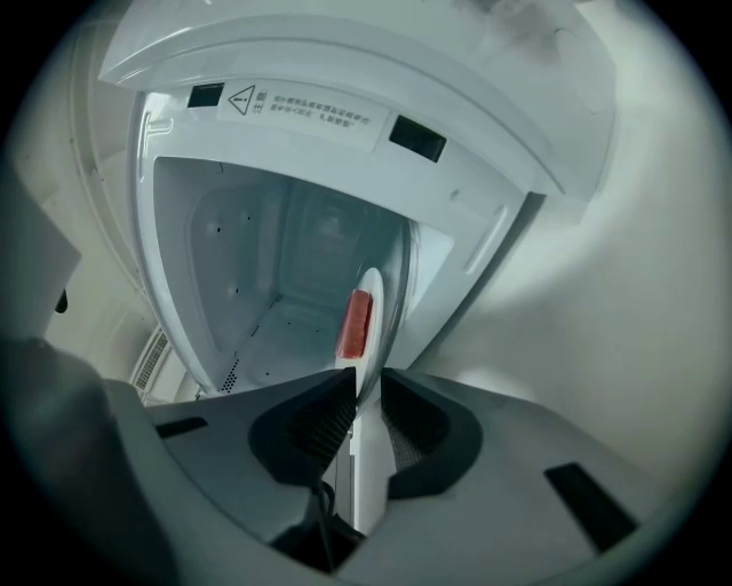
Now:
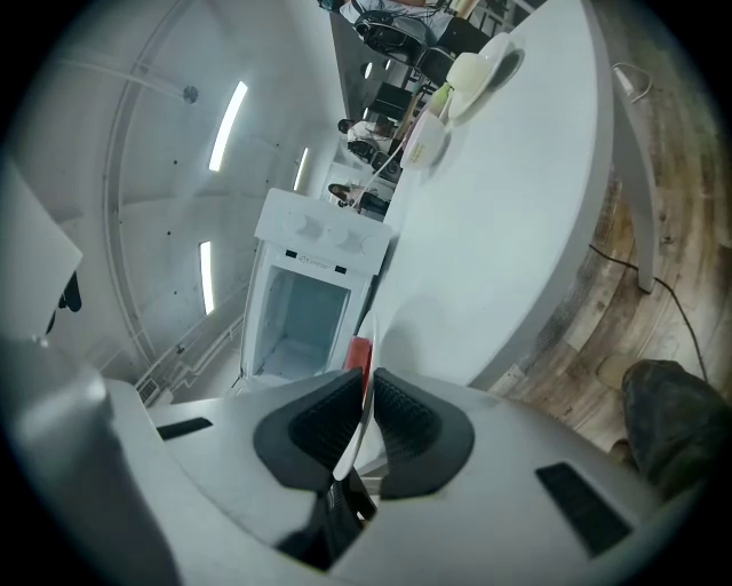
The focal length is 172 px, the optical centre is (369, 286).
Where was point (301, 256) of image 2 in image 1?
[240, 94]
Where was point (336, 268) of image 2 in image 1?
[399, 130]
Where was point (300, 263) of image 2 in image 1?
[235, 122]
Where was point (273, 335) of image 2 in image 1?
[254, 305]
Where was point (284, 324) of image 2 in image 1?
[273, 280]
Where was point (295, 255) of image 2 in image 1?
[221, 97]
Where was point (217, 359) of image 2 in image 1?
hidden
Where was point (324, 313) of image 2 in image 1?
[338, 262]
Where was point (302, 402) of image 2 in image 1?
on the gripper
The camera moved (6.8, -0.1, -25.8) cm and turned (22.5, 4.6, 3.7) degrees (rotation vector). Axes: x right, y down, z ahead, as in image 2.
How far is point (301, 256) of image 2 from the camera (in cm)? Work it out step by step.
In image 1: (240, 94)
Lens distortion: too large to triangulate
Depth by eye ≈ 32.1 cm
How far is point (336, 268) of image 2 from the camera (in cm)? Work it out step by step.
In image 1: (399, 130)
Lens distortion: too large to triangulate
Depth by eye ≈ 33.4 cm
